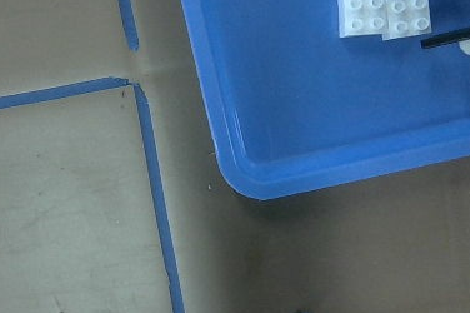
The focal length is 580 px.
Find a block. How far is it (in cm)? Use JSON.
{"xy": [361, 11], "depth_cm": 45.8}
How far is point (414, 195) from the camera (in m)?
0.49
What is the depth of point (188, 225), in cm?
50.0
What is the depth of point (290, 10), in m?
0.48
